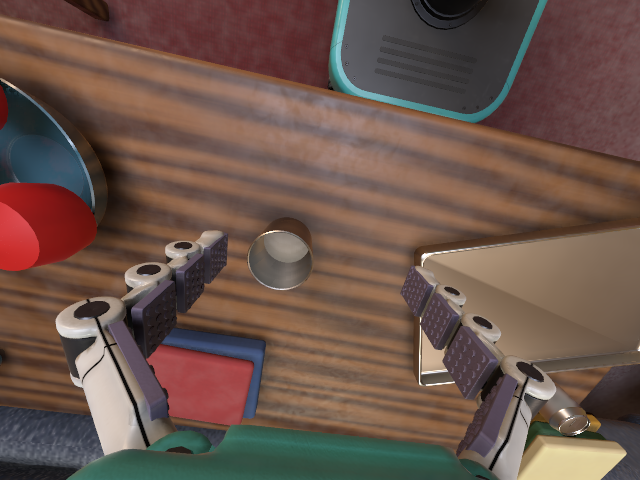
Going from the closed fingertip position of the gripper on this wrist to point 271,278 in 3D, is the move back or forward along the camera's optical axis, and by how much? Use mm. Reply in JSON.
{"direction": "forward", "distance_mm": 233}

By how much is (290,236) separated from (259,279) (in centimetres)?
9.9

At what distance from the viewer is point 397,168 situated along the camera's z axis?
38.6 cm

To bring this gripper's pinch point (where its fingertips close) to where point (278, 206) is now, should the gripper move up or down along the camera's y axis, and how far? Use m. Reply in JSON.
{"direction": "up", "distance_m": 0.075}

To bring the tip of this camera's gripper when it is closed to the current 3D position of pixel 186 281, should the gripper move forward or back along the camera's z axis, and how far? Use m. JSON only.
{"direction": "back", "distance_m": 0.050}

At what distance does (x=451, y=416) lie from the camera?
61.7 cm

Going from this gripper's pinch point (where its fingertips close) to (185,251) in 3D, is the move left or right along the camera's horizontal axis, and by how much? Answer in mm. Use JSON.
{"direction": "left", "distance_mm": 63}

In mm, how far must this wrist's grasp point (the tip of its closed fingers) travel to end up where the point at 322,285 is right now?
327

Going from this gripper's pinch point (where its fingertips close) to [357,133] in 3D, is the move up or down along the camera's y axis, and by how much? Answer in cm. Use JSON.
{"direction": "up", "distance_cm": 18.5}

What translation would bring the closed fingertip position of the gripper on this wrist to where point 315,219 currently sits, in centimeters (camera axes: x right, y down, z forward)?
(-0.8, -5.3, 26.8)

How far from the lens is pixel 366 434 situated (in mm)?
642

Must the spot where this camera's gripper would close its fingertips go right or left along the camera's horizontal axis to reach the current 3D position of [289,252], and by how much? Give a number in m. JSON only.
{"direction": "left", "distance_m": 0.056}

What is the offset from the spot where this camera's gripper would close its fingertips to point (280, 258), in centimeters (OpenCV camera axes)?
(-7.4, 1.9, 28.6)

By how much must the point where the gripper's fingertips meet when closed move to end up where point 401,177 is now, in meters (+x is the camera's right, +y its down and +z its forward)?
(0.139, -0.122, 0.243)

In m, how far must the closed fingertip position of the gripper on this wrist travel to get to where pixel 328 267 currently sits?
0.306

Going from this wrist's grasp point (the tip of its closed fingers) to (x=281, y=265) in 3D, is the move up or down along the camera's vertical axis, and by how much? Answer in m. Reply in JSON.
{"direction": "down", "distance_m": 0.031}

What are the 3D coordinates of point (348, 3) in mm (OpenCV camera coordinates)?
(65, -538, 525)

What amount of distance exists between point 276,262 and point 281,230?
116 mm

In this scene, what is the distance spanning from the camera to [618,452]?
21.37 inches

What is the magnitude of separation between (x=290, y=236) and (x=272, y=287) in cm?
10.1
